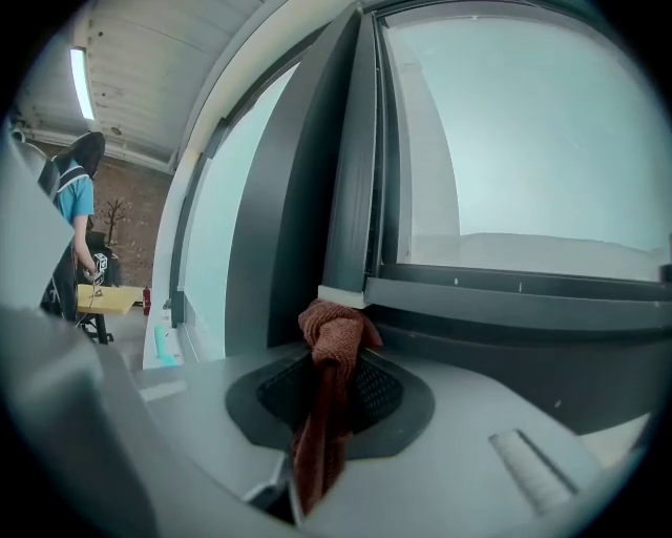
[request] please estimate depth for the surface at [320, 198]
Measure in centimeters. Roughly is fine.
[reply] Depth: 10 centimeters.
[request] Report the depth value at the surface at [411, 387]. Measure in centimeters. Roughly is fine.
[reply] I'd estimate 5 centimeters.
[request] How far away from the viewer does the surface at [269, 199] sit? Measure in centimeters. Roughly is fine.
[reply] Maybe 10 centimeters.
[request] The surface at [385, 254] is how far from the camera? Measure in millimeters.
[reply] Somewhere near 109 millimeters.
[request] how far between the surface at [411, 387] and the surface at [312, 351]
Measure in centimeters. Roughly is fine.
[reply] Estimated: 5 centimeters.
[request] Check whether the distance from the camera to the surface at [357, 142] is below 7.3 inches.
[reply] Yes
